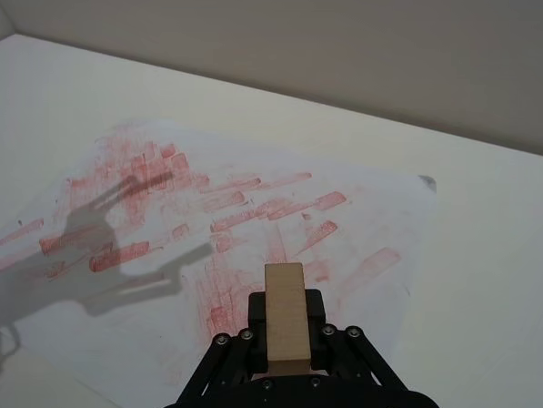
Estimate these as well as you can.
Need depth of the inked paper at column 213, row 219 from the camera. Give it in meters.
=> 0.255
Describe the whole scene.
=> A black gripper holds a tan rectangular block above a white sheet covered in red smears and streaks. The sheet lies on a pale surface with a plain greyish wall behind it. A dark shadow falls across the left side of the sheet.
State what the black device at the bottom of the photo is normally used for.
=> It is normally used for grasping and holding objects.
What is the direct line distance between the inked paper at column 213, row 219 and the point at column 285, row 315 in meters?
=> 0.118
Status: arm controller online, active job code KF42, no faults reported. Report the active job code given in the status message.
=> The active job code is KF42.
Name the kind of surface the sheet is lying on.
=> A plain white, flat surface
